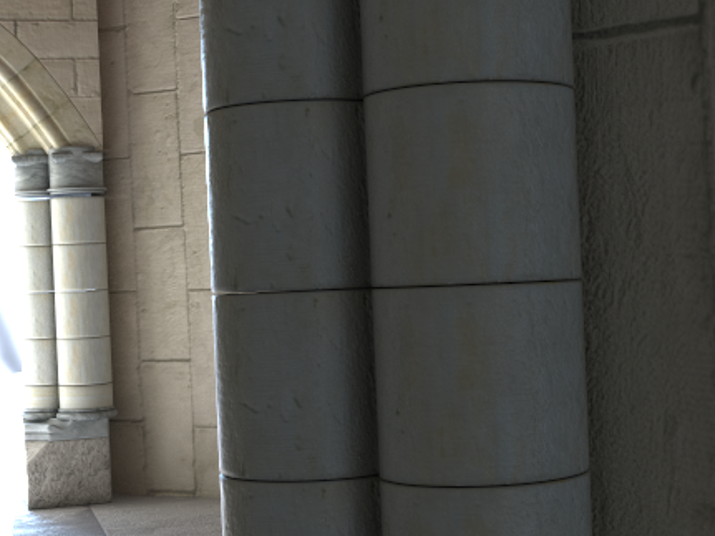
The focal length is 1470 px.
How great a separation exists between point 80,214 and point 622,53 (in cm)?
574

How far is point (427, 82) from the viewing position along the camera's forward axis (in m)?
1.69

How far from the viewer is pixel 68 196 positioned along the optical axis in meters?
7.57

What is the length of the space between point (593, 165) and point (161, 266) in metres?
5.76

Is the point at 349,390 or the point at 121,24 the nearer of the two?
the point at 349,390

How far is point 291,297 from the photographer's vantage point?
5.88ft

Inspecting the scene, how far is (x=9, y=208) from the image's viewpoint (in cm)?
905

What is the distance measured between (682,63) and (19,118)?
6048 millimetres

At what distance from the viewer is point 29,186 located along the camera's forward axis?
7.40m

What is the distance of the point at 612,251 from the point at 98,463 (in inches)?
228

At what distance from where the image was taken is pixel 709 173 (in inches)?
67.4

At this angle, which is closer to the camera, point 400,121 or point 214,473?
point 400,121

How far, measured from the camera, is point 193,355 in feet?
24.2

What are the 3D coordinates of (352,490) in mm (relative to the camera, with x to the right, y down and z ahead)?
(-6, 272, 1796)

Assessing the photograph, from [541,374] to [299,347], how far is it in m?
0.30

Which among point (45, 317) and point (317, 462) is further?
point (45, 317)

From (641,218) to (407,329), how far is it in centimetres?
33

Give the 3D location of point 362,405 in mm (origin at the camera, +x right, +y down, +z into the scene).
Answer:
(7, 169, 1805)

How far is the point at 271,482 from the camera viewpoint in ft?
5.93

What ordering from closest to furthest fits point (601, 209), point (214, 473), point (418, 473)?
point (418, 473), point (601, 209), point (214, 473)

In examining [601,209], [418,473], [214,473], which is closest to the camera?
[418,473]

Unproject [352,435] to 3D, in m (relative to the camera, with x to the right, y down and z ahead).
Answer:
(-0.01, 0.21, 1.80)

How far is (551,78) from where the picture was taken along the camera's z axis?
1.71 metres
